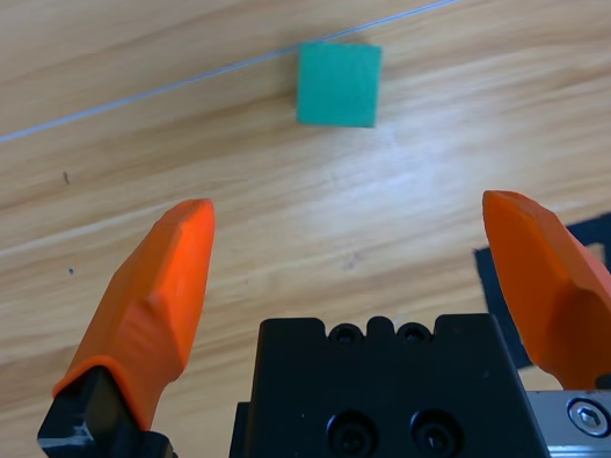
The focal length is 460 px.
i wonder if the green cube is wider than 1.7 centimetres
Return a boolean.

true

